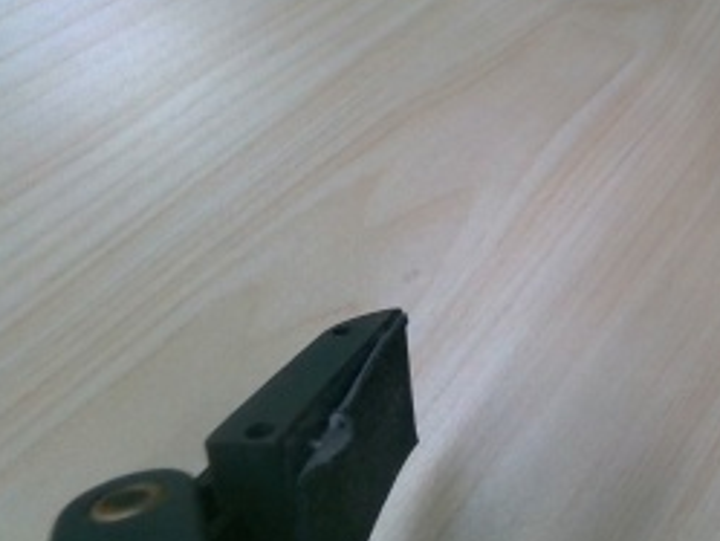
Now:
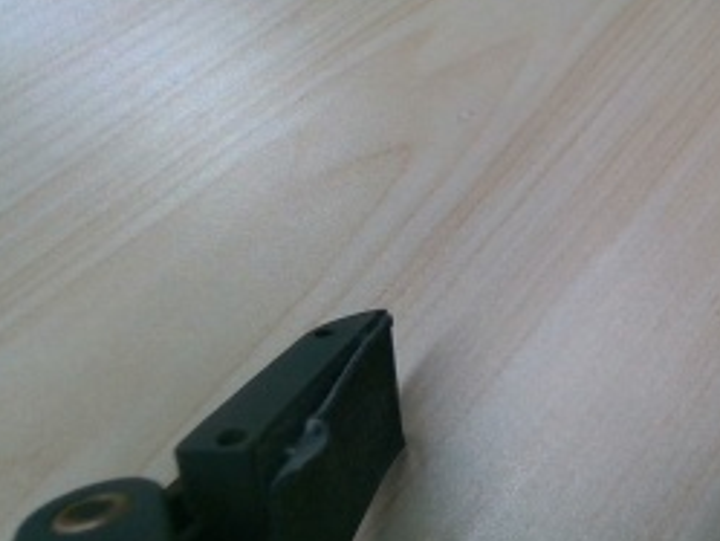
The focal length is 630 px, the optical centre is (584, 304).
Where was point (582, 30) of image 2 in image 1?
[522, 184]
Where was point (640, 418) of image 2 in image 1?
out of view
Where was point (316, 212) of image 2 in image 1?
[269, 371]
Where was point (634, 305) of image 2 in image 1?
[554, 473]
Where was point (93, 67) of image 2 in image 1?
[43, 198]
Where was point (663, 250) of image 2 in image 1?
[582, 420]
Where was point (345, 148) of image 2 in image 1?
[297, 303]
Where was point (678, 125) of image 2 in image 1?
[602, 292]
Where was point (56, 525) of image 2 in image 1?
on the gripper
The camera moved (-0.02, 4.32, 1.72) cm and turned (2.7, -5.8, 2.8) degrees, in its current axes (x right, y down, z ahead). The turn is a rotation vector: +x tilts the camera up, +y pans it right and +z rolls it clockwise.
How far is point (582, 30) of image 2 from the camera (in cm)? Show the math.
In image 1: (522, 184)
Lens distortion: small
With the camera's turn undone = (522, 184) rotated by (-2.7, 5.8, -2.8) degrees = (581, 217)
Shift in y = 217 - 30 = 187 px
Pixels from centre = 217 - 304 = -87 px
Depth = (focal length * move down - pixels from centre * move ahead) / shift = (630 * 4.32 - (-87) * 1.72) / 187 = (2721.6 - (-149.64)) / 187 = 2871.24 / 187 = 15.4 cm
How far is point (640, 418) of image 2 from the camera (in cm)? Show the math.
In image 1: out of view, so can't triangulate
Estimated depth: about 10.8 cm
